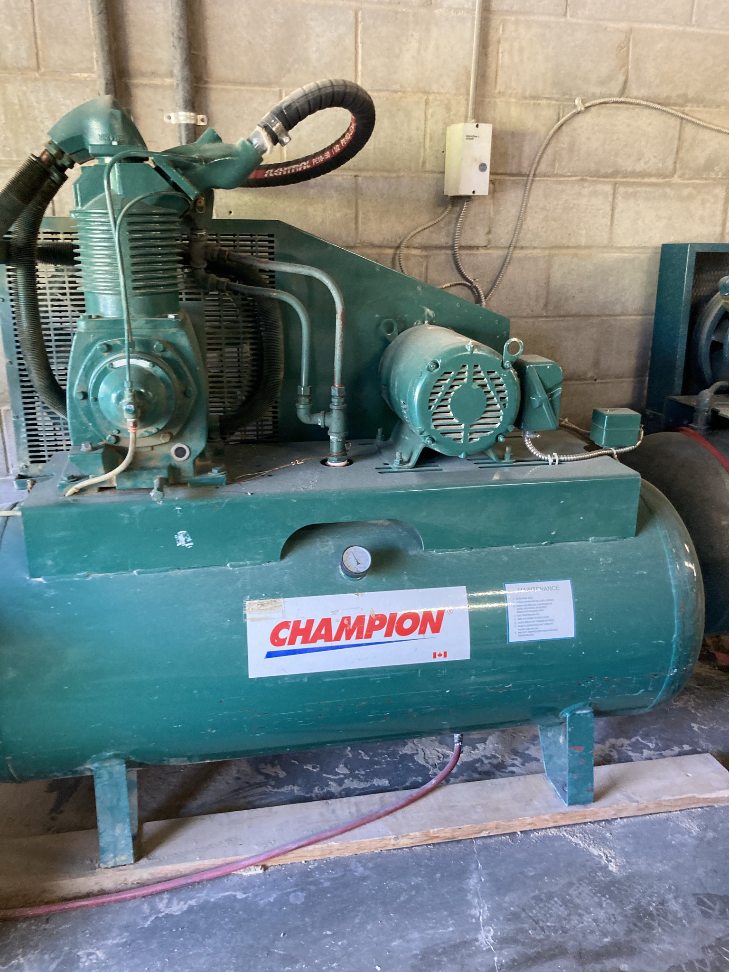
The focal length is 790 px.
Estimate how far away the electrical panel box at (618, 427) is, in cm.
181.9
